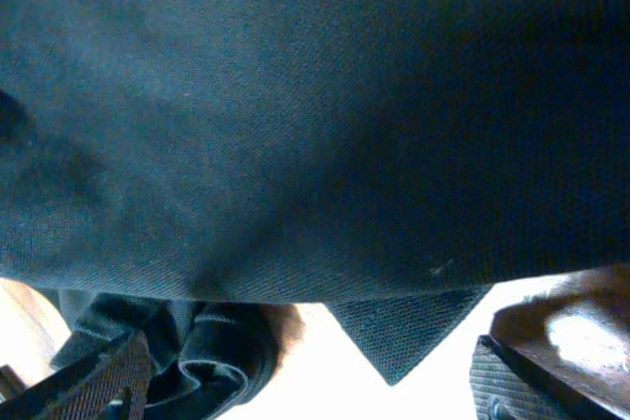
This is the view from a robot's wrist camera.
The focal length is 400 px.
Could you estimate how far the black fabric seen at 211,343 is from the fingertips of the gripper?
5.3 centimetres

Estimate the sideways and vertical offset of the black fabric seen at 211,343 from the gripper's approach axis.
left: 3.4 centimetres, then down: 2.3 centimetres

